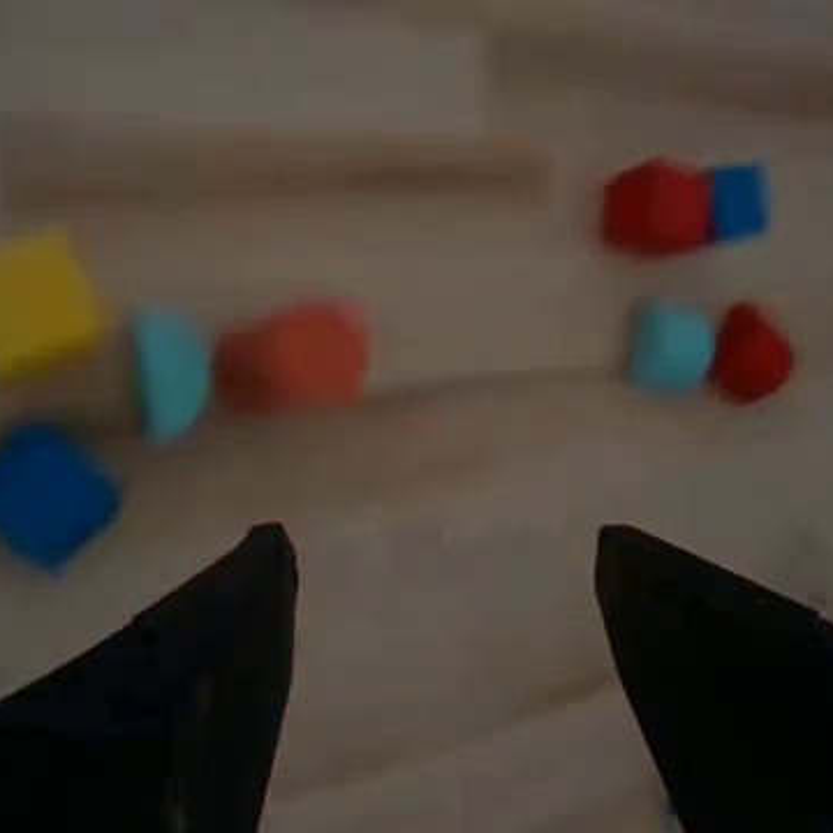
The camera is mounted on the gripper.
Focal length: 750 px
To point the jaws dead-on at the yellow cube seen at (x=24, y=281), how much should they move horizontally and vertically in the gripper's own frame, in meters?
Go 0.106 meters left and 0.024 meters up.

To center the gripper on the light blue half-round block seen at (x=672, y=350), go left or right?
Right, I think.

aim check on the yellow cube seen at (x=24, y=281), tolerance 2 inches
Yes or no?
no

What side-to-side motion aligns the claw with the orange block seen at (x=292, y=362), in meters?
Looks like 0.035 meters left.

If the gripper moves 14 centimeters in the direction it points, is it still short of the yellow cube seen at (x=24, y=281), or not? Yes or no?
no

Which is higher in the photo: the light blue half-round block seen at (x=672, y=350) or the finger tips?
The light blue half-round block seen at (x=672, y=350) is higher in the photo.

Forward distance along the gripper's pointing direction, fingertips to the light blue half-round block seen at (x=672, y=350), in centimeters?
Estimated 21.1 centimeters.

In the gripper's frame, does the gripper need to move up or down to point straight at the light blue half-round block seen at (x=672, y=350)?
The gripper should go down.

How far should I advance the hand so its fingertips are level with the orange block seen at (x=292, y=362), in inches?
3.7 inches along the approach axis.

